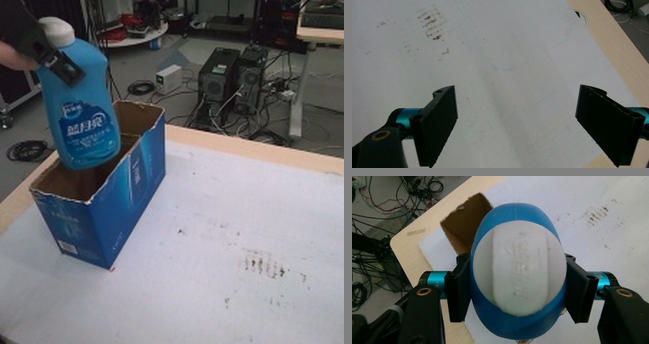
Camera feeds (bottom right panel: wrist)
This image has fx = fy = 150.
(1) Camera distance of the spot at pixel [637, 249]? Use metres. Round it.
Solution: Approx. 0.37 metres.
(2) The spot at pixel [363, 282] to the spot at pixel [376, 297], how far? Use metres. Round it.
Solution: Approx. 0.19 metres.
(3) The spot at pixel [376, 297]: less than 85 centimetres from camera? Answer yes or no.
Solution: No.
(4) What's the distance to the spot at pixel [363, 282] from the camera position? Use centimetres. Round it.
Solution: Approx. 127 centimetres.
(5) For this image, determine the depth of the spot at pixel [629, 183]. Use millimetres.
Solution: Approx. 406 millimetres.
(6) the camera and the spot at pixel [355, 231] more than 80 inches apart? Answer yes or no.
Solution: No.
